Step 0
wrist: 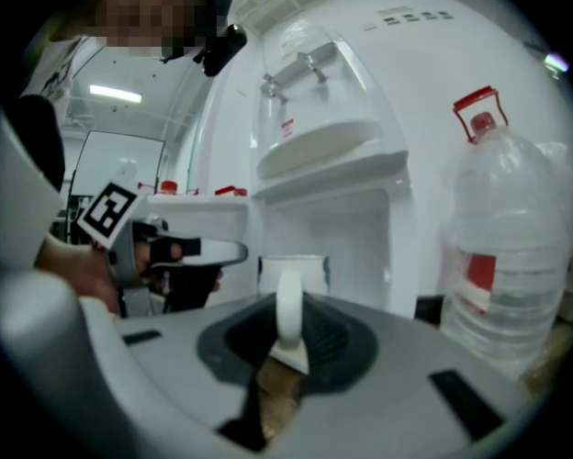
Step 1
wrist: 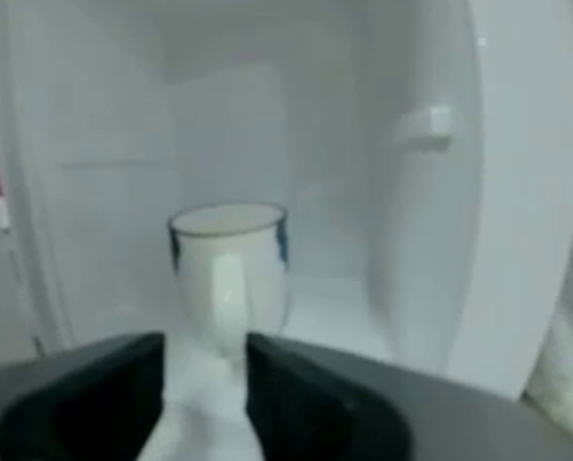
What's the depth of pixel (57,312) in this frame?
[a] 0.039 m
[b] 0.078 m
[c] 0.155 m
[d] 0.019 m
c

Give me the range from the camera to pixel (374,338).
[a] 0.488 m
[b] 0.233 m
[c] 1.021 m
b

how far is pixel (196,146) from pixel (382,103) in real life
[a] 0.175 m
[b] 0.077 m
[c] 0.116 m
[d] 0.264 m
a

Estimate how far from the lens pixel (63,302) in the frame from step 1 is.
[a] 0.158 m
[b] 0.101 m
a

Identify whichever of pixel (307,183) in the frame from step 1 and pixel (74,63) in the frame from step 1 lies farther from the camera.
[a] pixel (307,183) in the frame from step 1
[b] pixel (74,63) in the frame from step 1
a

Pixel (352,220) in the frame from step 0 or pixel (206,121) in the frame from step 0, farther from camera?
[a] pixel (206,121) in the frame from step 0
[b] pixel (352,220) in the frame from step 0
a

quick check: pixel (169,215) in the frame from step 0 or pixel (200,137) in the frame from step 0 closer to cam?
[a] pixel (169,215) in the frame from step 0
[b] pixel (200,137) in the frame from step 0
a

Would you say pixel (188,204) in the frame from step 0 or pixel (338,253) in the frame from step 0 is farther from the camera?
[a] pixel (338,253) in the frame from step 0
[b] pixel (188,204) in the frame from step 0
a

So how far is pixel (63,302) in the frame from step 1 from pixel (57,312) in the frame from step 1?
0.008 m

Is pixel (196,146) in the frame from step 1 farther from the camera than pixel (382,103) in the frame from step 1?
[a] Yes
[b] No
a

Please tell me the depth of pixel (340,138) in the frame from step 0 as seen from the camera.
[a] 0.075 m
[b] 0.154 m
b

